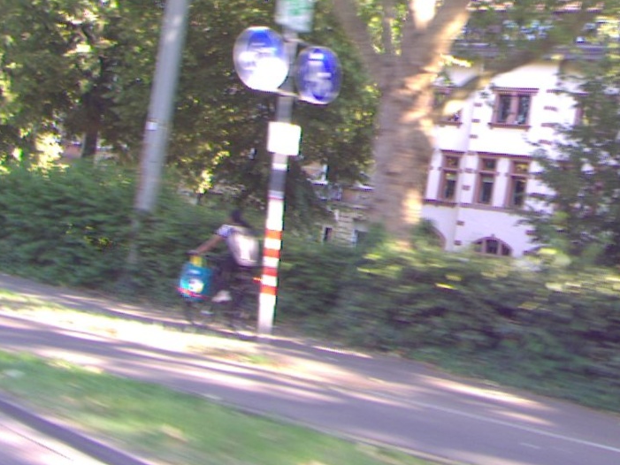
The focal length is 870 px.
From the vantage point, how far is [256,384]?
841cm

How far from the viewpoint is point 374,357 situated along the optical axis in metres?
10.7

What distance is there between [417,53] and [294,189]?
1643 centimetres

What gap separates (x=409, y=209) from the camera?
39.3ft

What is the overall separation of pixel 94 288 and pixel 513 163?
2571 cm

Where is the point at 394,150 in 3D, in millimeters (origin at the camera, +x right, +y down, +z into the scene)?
(1158, -1081, 12022)

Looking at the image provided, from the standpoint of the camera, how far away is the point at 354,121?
30.3m

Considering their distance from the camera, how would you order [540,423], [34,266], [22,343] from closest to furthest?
[540,423], [22,343], [34,266]

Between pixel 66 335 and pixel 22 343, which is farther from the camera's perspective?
pixel 66 335

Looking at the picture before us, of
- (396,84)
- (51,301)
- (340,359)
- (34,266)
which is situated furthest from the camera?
(34,266)

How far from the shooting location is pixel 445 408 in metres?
7.98

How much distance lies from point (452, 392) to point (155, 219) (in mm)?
7300

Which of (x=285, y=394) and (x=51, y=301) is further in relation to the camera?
(x=51, y=301)

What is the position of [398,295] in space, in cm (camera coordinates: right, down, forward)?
(112, 77, 1114)

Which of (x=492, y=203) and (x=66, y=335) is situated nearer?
(x=66, y=335)

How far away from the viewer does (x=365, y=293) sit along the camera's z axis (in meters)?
11.8

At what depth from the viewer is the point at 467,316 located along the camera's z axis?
1073 centimetres

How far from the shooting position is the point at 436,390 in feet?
29.4

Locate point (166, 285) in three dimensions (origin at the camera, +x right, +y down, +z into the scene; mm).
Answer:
(-2166, 810, 14734)

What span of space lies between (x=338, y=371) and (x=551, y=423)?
2585 mm

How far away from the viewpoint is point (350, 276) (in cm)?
1202

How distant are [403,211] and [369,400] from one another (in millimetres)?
4283

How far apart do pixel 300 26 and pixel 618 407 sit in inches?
203
